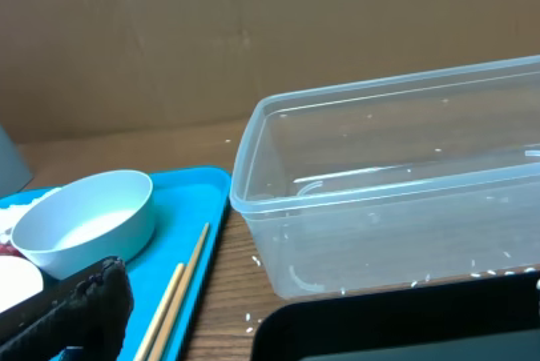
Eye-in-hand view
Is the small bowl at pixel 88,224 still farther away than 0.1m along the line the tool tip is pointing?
Yes.
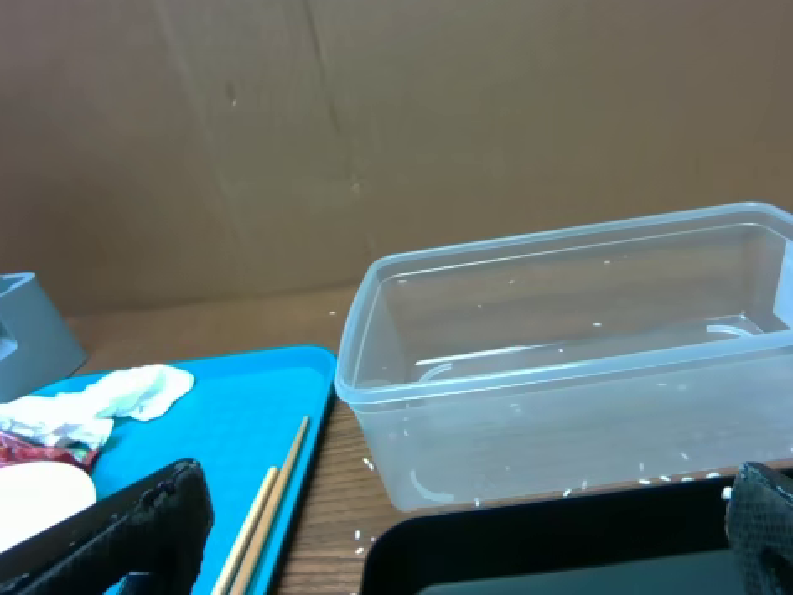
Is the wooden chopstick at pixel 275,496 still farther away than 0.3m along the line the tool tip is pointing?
No.
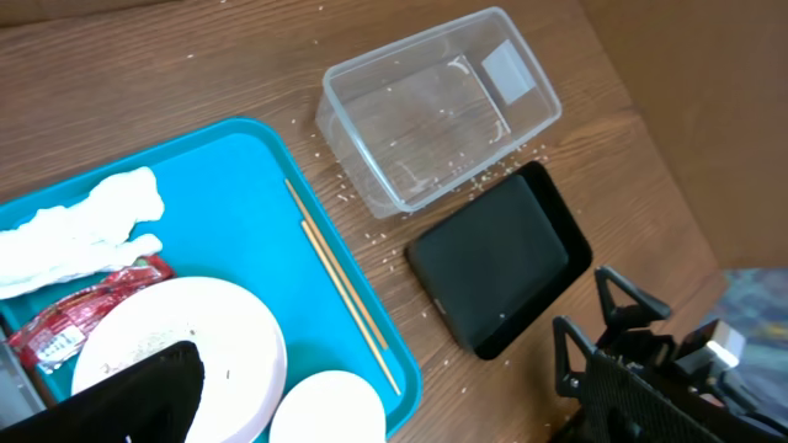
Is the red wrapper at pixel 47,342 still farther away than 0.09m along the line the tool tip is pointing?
Yes.
